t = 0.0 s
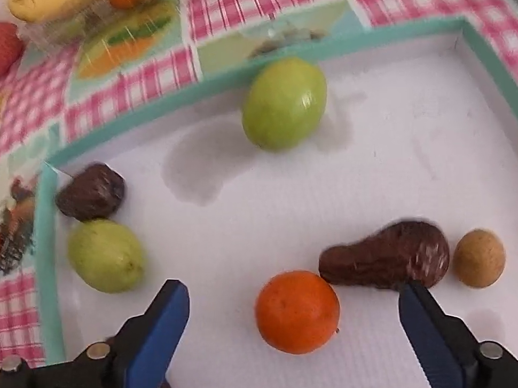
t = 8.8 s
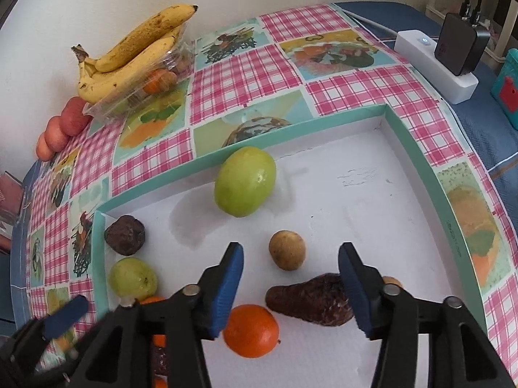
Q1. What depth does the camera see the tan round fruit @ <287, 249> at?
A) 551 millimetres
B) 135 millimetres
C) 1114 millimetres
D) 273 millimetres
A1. B

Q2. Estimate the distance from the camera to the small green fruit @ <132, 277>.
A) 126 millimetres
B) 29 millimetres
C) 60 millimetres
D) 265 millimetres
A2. A

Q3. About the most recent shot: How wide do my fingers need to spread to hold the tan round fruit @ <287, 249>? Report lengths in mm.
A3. 24 millimetres

